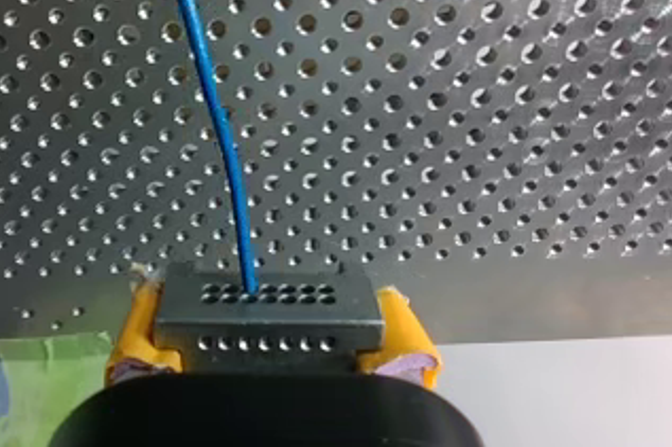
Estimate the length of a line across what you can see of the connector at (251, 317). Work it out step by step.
True size ≈ 4.4 cm
Edge pixels: (158, 315), (380, 321)
Size in pixels = √((380 − 158)² + (321 − 315)²) = 222 px
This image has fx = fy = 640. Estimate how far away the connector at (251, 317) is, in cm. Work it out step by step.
Depth = focal length × true size / size in pixels = 640 × 4.4 / 222 = 12.7 cm
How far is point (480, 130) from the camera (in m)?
0.309
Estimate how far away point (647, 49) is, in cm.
28.7
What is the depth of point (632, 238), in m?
0.341
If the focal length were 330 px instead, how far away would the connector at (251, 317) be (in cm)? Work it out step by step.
Depth = focal length × true size / size in pixels = 330 × 4.4 / 222 = 6.5 cm
